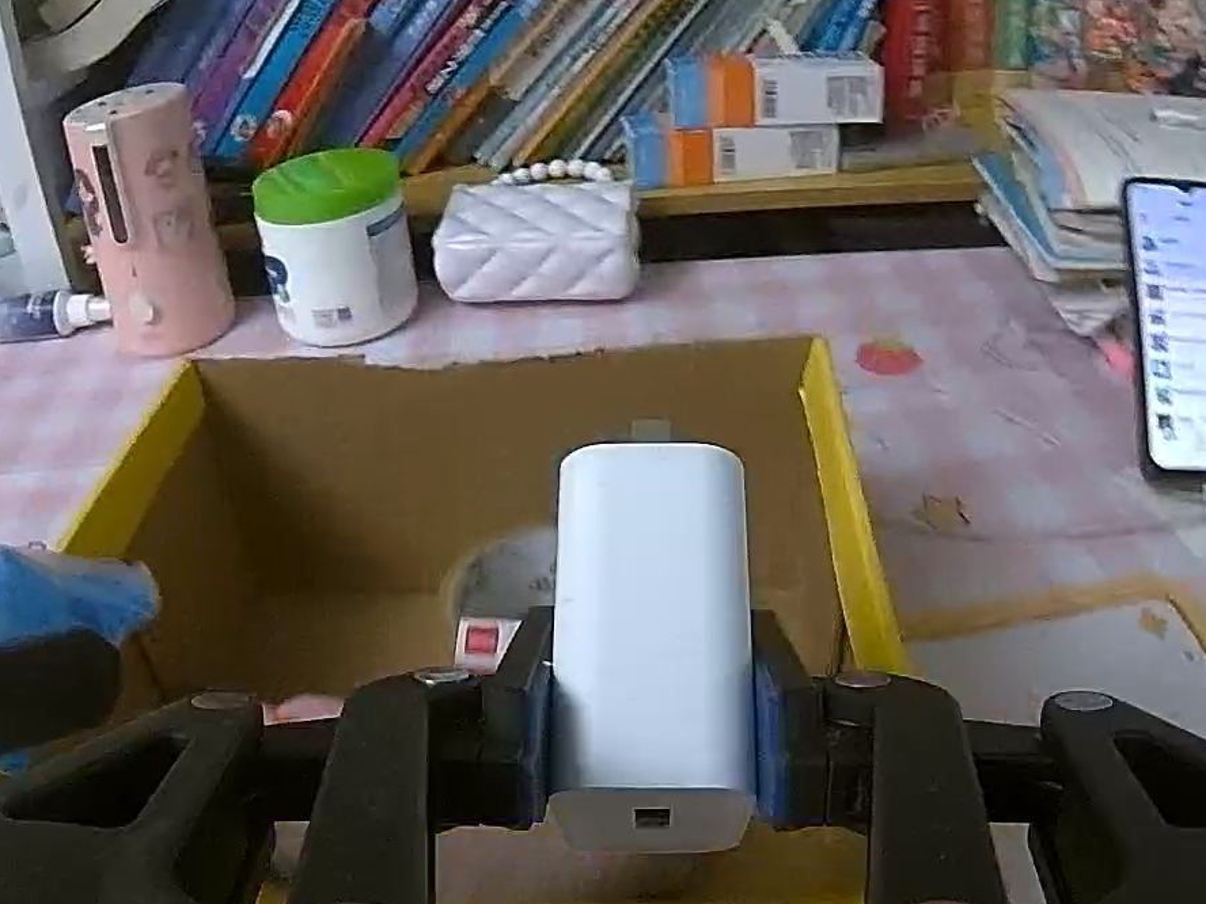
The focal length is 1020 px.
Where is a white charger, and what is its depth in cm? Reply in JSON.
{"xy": [651, 633], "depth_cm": 11.4}
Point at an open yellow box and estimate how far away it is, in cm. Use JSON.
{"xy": [852, 497], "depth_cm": 27.4}
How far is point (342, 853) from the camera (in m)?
0.06
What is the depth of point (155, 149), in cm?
54.7
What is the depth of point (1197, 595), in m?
0.38
